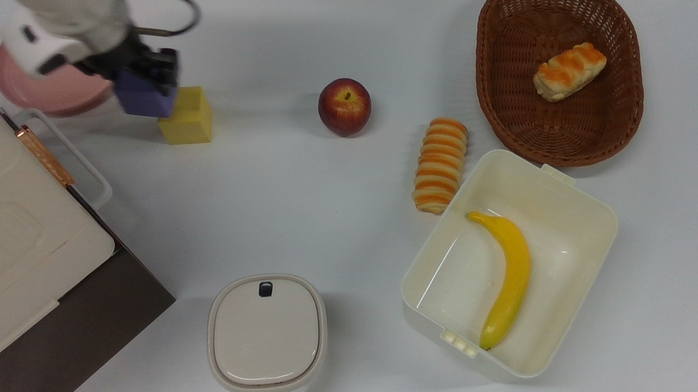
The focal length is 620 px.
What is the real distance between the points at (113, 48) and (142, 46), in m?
0.055
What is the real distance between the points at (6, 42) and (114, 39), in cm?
10.3
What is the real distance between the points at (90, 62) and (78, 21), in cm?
9.6
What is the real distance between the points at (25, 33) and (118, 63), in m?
0.099
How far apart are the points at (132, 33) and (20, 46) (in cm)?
11.4
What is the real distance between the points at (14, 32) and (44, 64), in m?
0.044
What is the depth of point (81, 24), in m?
0.607
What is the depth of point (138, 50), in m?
0.722
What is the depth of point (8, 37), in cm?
63.4
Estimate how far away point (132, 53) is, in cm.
71.2
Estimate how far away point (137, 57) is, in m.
0.732
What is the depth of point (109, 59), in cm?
69.1
